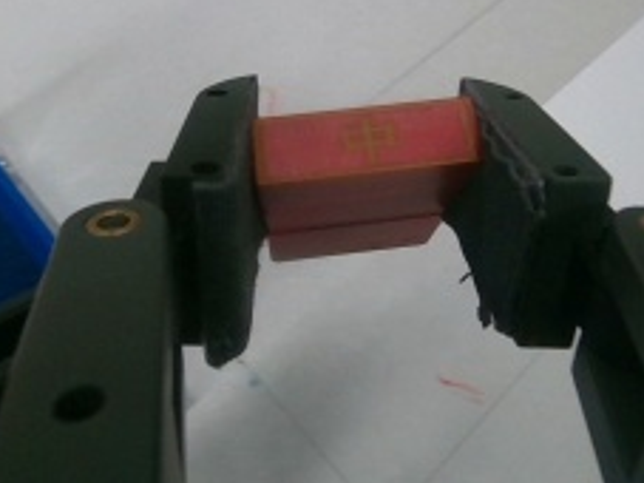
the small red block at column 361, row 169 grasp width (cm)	3.5
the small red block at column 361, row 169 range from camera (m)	0.097
